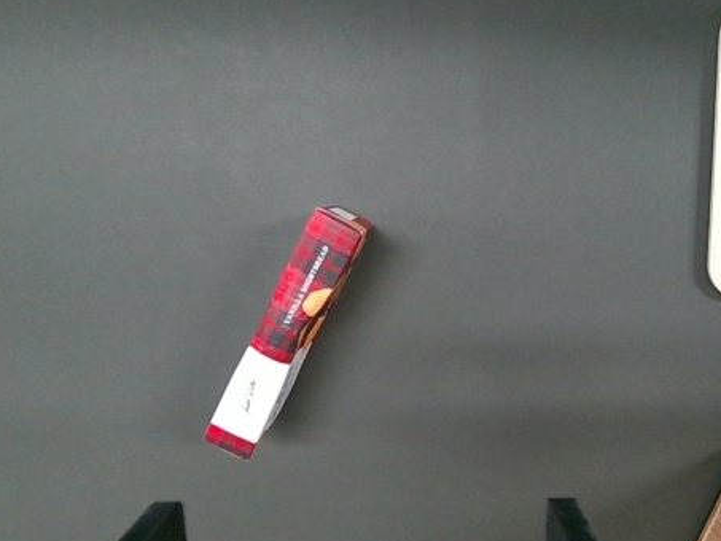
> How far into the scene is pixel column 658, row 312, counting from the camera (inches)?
21.6 inches
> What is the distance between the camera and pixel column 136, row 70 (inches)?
22.1 inches
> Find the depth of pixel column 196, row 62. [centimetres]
55.8 centimetres
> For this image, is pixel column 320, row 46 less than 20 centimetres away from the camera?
no
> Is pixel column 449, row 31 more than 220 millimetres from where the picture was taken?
yes
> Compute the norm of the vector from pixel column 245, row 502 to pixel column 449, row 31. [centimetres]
47.4 centimetres
